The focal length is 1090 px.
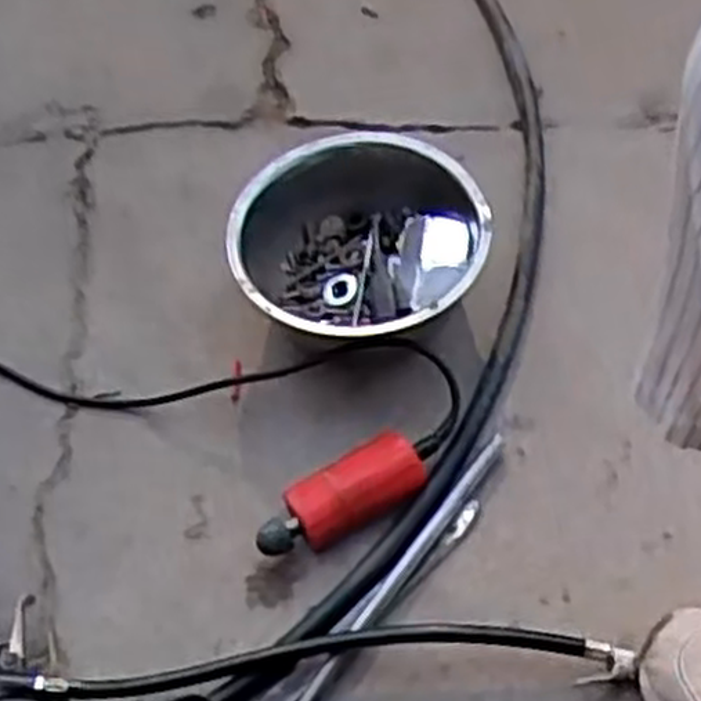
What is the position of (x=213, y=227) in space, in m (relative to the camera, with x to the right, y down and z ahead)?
(-0.108, -0.098, 0.868)

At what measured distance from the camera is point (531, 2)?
3.618 ft

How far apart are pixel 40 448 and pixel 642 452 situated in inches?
16.45

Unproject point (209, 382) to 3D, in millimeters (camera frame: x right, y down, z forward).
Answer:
(-102, 23, 797)

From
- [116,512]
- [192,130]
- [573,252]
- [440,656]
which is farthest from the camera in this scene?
[192,130]

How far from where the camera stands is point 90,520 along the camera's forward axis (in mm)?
743

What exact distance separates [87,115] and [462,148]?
1.062 ft

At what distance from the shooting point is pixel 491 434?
752 mm

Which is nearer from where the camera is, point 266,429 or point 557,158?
point 266,429

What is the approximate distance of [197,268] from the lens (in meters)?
0.82

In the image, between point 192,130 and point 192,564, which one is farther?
point 192,130

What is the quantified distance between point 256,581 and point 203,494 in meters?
0.07

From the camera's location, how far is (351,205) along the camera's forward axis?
2.755 ft

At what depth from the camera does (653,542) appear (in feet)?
2.29

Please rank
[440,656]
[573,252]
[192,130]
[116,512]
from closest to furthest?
[440,656] → [116,512] → [573,252] → [192,130]

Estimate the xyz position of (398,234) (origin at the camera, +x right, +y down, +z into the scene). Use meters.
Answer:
(0.036, -0.087, 0.814)

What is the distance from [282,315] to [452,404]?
0.434ft

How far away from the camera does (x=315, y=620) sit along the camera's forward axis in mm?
677

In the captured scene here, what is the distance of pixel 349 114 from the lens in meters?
0.93

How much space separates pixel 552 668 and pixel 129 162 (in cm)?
53.5

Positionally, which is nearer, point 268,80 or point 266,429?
point 266,429

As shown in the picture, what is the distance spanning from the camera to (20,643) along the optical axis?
0.68 meters

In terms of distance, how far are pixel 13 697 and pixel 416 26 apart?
66.2cm
